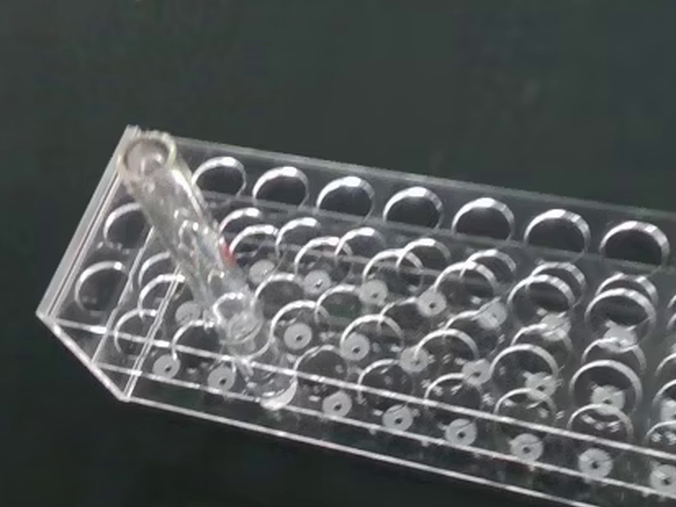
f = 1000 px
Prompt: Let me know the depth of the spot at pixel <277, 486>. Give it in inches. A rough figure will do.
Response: Roughly 14 in

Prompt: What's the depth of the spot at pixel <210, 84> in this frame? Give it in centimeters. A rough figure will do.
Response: Roughly 47 cm

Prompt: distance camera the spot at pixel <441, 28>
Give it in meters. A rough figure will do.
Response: Roughly 0.47 m

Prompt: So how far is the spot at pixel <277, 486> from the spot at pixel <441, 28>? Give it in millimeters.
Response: Roughly 226 mm

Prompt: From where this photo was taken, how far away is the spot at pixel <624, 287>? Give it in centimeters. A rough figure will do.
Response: Roughly 38 cm

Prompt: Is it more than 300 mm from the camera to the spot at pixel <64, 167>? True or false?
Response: True

